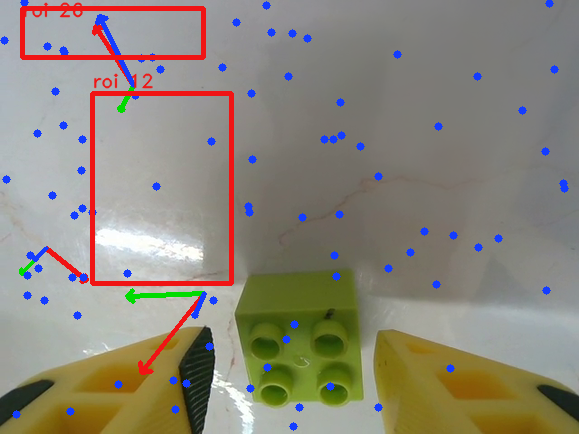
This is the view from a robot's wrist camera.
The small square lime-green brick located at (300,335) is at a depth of 9 cm.
